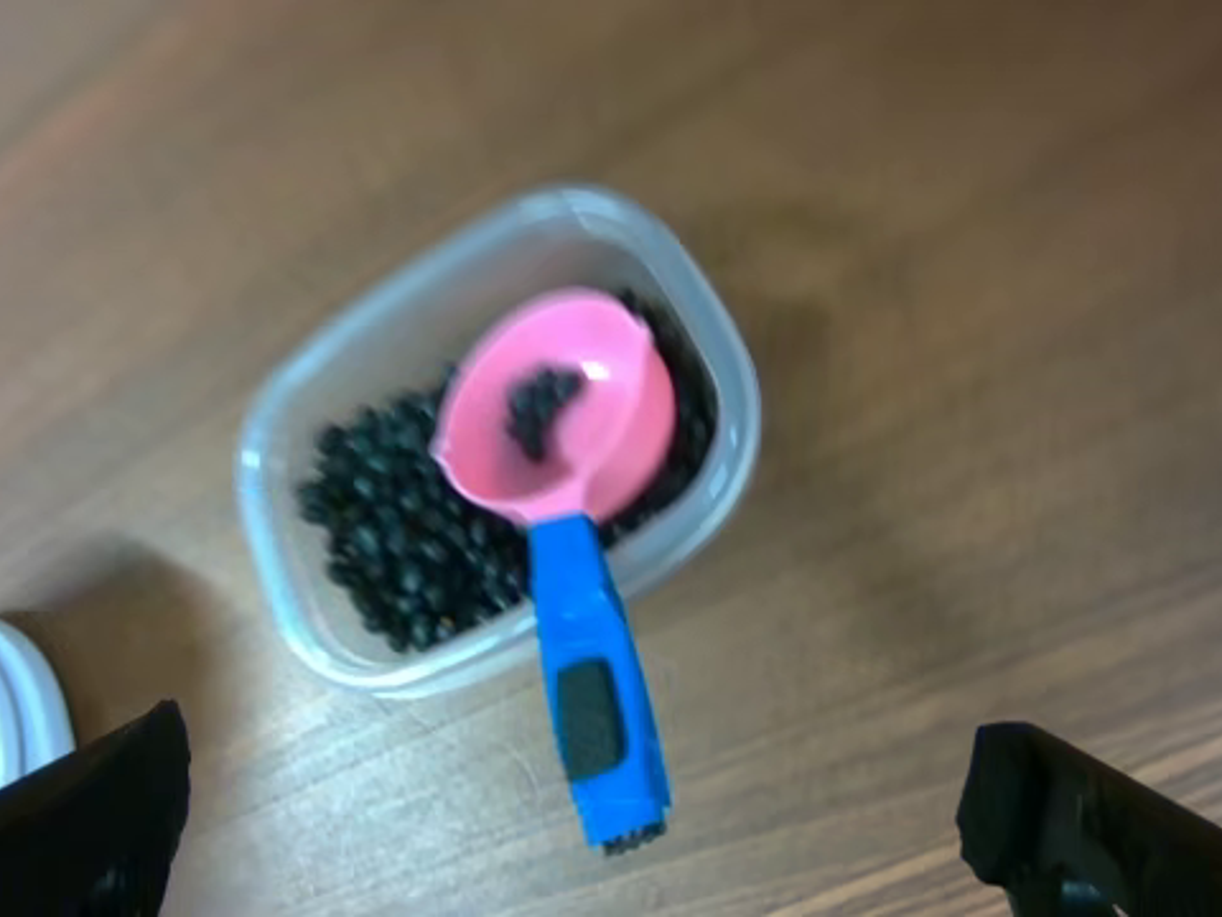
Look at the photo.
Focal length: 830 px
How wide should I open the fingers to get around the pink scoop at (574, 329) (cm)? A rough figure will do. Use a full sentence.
The width of the pink scoop at (574, 329) is 7 cm.
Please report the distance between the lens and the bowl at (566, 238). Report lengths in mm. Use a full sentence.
The estimated depth of the bowl at (566, 238) from the camera is 252 mm.
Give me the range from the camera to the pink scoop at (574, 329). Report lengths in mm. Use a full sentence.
From where the picture was taken, the pink scoop at (574, 329) is about 269 mm away.
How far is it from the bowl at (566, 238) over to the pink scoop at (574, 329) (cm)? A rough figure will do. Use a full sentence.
Measured point to point, the bowl at (566, 238) and the pink scoop at (574, 329) are 3 cm apart.
